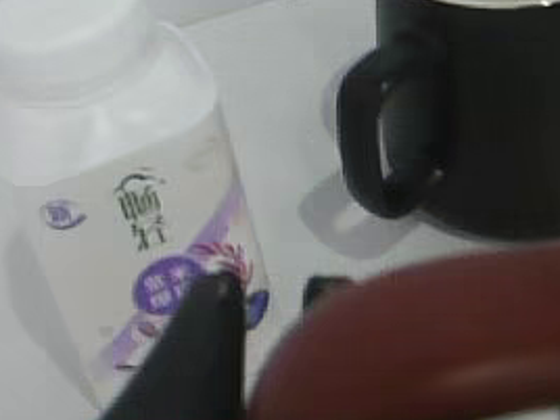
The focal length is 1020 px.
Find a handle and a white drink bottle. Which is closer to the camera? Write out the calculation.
Handle: pixel (475, 337), depth ~ 7.6 cm
White drink bottle: pixel (109, 170), depth ~ 24.0 cm
Compare the depths: 7.6 < 24.0
Closer: handle
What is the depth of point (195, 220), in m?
0.256
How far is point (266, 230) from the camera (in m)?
0.340
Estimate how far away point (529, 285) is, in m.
0.081
